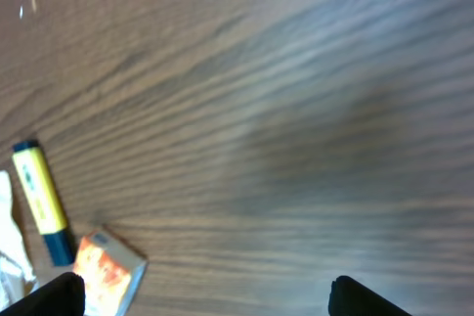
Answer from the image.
Question: Fingertips to the yellow marker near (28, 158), what's the distance?
Answer: Around 9.2 in, I'd say.

